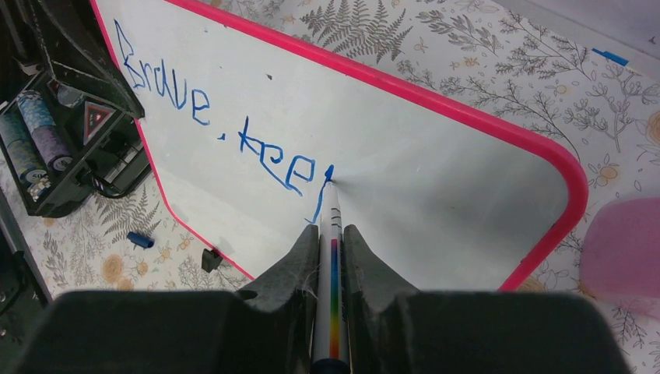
- How much distance separates the camera from the point at column 209, row 119? Reply in plain English.
- The depth of the point at column 209, row 119 is 248 millimetres.
- Say the depth of the started stroke located at column 328, row 173. Reply in plain English.
- The started stroke located at column 328, row 173 lies at roughly 201 millimetres from the camera.
- What's the z-distance of the white marker located at column 331, row 257 from the camera? Reply in plain English.
- The distance between the lens and the white marker located at column 331, row 257 is 118 millimetres.
- Identify the one closer to the camera: the point at column 85, row 70 or the point at column 337, row 266. Reply in plain English.
- Checking the point at column 85, row 70 against the point at column 337, row 266, the one with less depth is the point at column 337, row 266.
- Can you estimate how far the point at column 167, row 355 is from the started stroke located at column 328, row 173? Reply in plain English.
- Going straight from the started stroke located at column 328, row 173 to the point at column 167, row 355 covers 173 millimetres.
- I want the one farther from the camera, the point at column 633, row 201 or the point at column 420, row 227. Reply in plain English.
- Between the point at column 420, row 227 and the point at column 633, row 201, the one that lies farther from the camera is the point at column 633, row 201.
